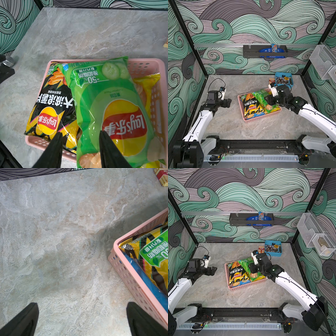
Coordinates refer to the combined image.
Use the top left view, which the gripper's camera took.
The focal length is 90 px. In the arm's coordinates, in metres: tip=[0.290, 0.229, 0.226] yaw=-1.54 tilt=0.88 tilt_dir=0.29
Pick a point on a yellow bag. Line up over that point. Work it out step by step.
Yellow bag: pixel (146, 87)
Going straight down, the gripper lands at: (89, 132)
Gap right in the picture ≈ 0.120 m
Gap up in the picture ≈ 0.086 m
Picture right, in the arm's axes = (cos(yaw), sin(yaw)) = (cos(-1.54), sin(-1.54)) = (0.031, -1.000)
Picture up, in the arm's axes = (-sin(yaw), cos(yaw)) = (1.000, 0.031)
Move = gap right × picture right + gap up × picture up = 0.120 × (0.031, -1.000) + 0.086 × (1.000, 0.031) = (0.090, -0.117) m
New position = tip + move = (0.290, 0.229) + (0.090, -0.117) = (0.380, 0.112) m
Distance to move = √(0.090² + (-0.117)²) = 0.148 m
Lined up already (within 0.02 m)? 0.148 ≥ 0.02, so no
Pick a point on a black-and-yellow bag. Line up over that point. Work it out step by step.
Black-and-yellow bag: pixel (53, 109)
Going straight down, the gripper lands at: (89, 132)
Gap right in the picture ≈ -0.093 m
Gap up in the picture ≈ 0.040 m
Picture right, in the arm's axes = (cos(yaw), sin(yaw)) = (cos(-1.54), sin(-1.54)) = (0.031, -1.000)
Picture up, in the arm's axes = (-sin(yaw), cos(yaw)) = (1.000, 0.031)
Move = gap right × picture right + gap up × picture up = -0.093 × (0.031, -1.000) + 0.040 × (1.000, 0.031) = (0.037, 0.094) m
New position = tip + move = (0.290, 0.229) + (0.037, 0.094) = (0.327, 0.323) m
Distance to move = √(0.037² + 0.094²) = 0.101 m
Lined up already (within 0.02 m)? 0.101 ≥ 0.02, so no
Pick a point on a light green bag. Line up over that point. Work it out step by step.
Light green bag: pixel (110, 101)
Going straight down, the gripper lands at: (89, 132)
Gap right in the picture ≈ 0.033 m
Gap up in the picture ≈ 0.041 m
Picture right, in the arm's axes = (cos(yaw), sin(yaw)) = (cos(-1.54), sin(-1.54)) = (0.031, -1.000)
Picture up, in the arm's axes = (-sin(yaw), cos(yaw)) = (1.000, 0.031)
Move = gap right × picture right + gap up × picture up = 0.033 × (0.031, -1.000) + 0.041 × (1.000, 0.031) = (0.042, -0.032) m
New position = tip + move = (0.290, 0.229) + (0.042, -0.032) = (0.332, 0.197) m
Distance to move = √(0.042² + (-0.032)²) = 0.053 m
Lined up already (within 0.02 m)? 0.053 ≥ 0.02, so no
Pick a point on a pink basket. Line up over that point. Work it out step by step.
Pink basket: pixel (160, 70)
Going straight down, the gripper lands at: (89, 132)
Gap right in the picture ≈ 0.158 m
Gap up in the picture ≈ 0.122 m
Picture right, in the arm's axes = (cos(yaw), sin(yaw)) = (cos(-1.54), sin(-1.54)) = (0.031, -1.000)
Picture up, in the arm's axes = (-sin(yaw), cos(yaw)) = (1.000, 0.031)
Move = gap right × picture right + gap up × picture up = 0.158 × (0.031, -1.000) + 0.122 × (1.000, 0.031) = (0.127, -0.154) m
New position = tip + move = (0.290, 0.229) + (0.127, -0.154) = (0.417, 0.075) m
Distance to move = √(0.127² + (-0.154)²) = 0.200 m
Lined up already (within 0.02 m)? 0.200 ≥ 0.02, so no
